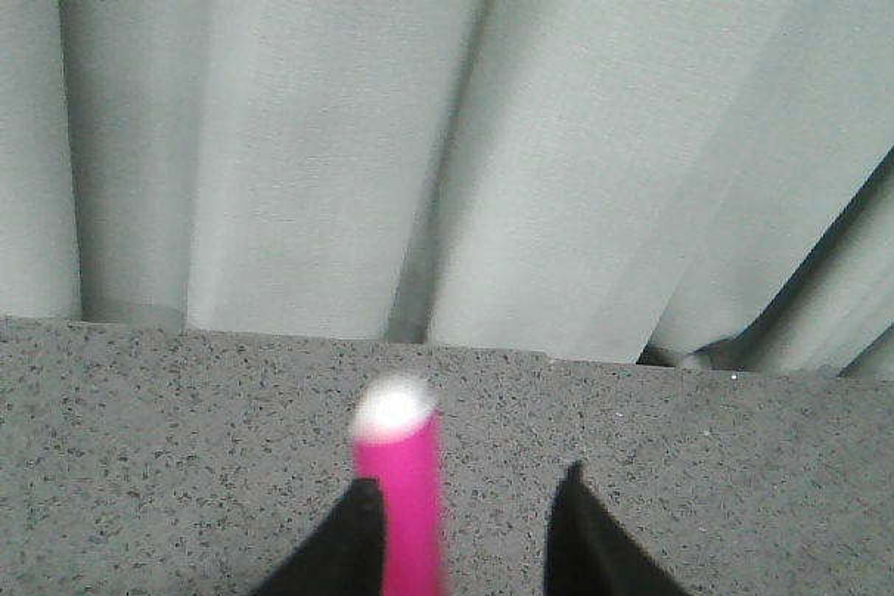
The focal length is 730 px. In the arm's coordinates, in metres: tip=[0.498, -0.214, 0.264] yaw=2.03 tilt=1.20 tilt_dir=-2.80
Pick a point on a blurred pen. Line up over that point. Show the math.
Blurred pen: at (402, 561)
Spot straight below the gripper: below the image
Offset right in the image: about -0.015 m
Offset up in the image: about -0.017 m, after correcting for the viewing angle (in raw pixels, the point is above the landing spot)
Image right, in the arm's axes = (cos(yaw), sin(yaw)) = (cos(2.03), sin(2.03)) = (-0.443, 0.896)
Image up, in the arm's axes = (-sin(yaw), cos(yaw)) = (-0.896, -0.443)
Move = offset right * image right + offset up * image up = -0.015 * (-0.443, 0.896) + (-0.017) * (-0.896, -0.443) = (0.022, -0.006) m
Target = tip + move = (0.498, -0.214) + (0.022, -0.006) = (0.520, -0.220) m
Distance to move = sqrt(0.022^2 + (-0.006)^2) = 0.023 m
Already lined up (within 0.02 m)? 0.023 >= 0.02, so no
